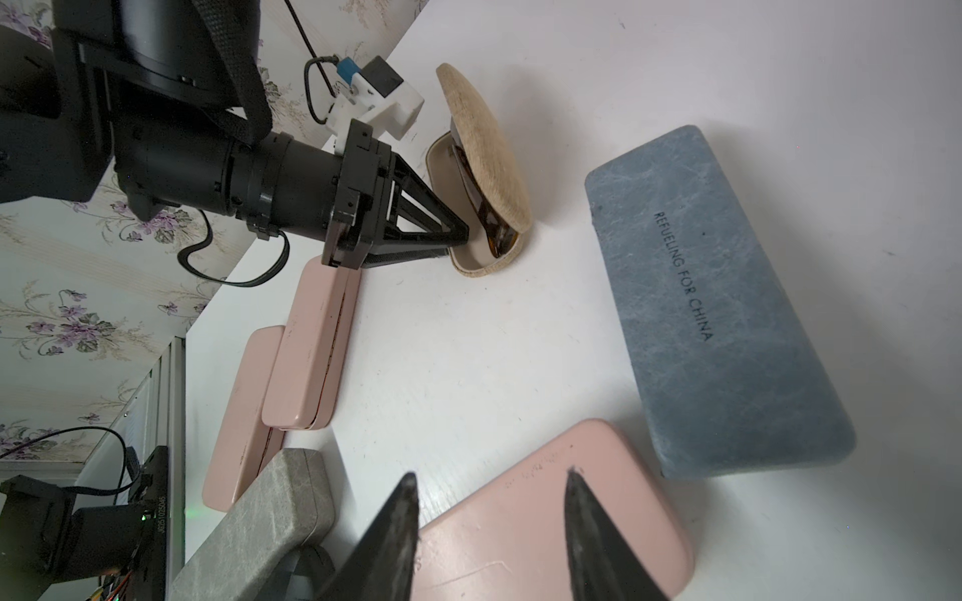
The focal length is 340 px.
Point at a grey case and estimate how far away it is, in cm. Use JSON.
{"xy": [743, 407], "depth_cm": 13.1}
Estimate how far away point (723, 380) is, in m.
0.137
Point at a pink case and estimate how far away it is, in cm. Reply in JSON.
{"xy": [492, 552], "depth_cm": 16.4}
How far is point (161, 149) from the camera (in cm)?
17.7
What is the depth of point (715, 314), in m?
0.145
